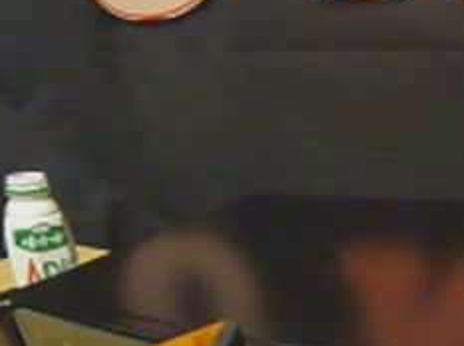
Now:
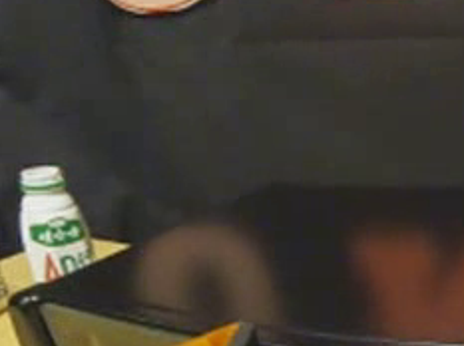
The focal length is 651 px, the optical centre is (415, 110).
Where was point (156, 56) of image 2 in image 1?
[147, 63]
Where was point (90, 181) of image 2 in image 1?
[78, 187]
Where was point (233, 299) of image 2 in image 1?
[219, 307]
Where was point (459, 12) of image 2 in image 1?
[451, 24]
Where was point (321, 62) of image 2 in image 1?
[312, 72]
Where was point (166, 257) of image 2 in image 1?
[151, 264]
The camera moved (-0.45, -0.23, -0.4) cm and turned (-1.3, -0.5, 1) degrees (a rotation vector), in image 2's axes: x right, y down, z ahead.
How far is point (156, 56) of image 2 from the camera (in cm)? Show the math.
Same point in image 1: (147, 63)
Lens distortion: too large to triangulate
Estimated depth ≈ 89.2 cm
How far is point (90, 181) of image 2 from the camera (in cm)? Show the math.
Same point in image 1: (78, 187)
Lens distortion: too large to triangulate
Estimated depth ≈ 96.3 cm
